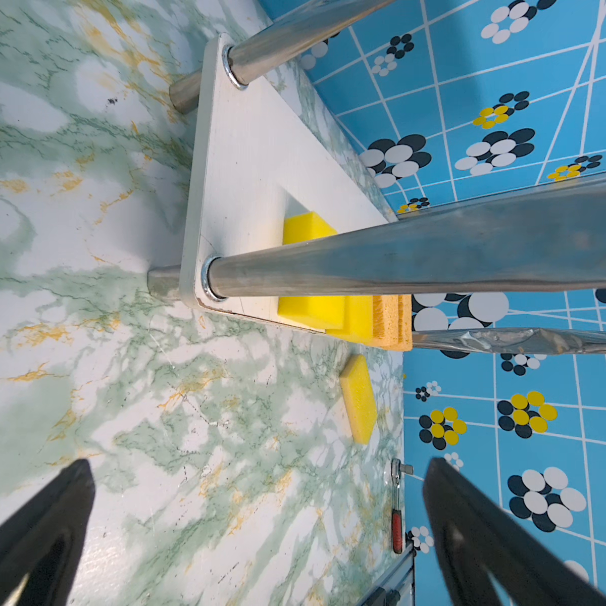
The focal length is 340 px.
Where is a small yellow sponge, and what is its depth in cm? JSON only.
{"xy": [355, 377], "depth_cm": 52.6}
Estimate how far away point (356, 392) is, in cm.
52.8
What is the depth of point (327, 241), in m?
0.18
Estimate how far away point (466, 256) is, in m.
0.14
